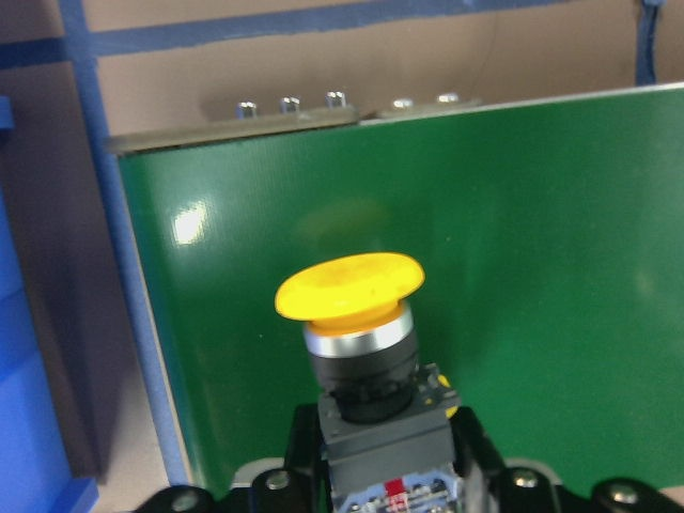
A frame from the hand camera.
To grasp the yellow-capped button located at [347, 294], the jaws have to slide left.
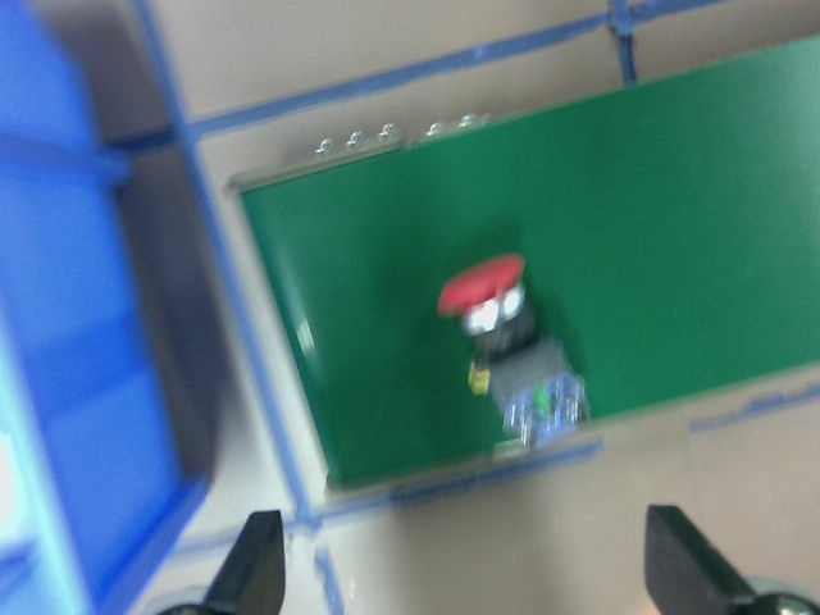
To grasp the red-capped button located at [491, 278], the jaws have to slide right.
